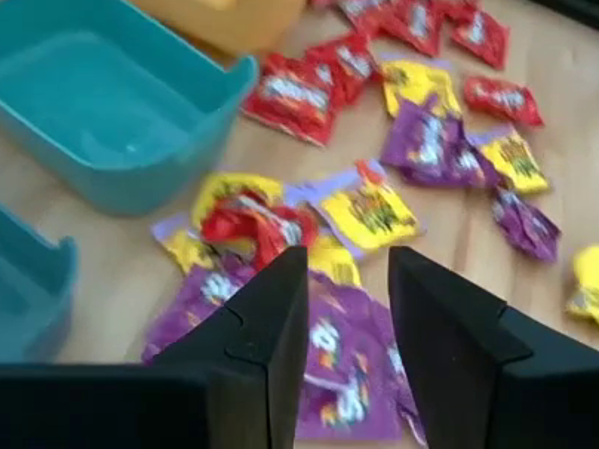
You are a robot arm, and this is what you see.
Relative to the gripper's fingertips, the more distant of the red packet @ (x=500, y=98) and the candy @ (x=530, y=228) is the red packet.
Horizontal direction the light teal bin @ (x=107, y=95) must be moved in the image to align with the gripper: right.
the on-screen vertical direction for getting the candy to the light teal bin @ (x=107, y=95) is up
